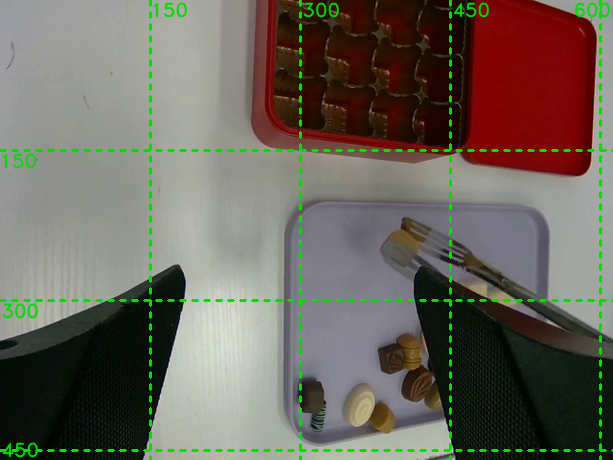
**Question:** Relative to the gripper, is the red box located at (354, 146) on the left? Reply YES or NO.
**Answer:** NO

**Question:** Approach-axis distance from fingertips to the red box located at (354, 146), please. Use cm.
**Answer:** Roughly 16.6 cm

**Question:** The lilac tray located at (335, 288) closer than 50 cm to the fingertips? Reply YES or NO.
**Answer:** YES

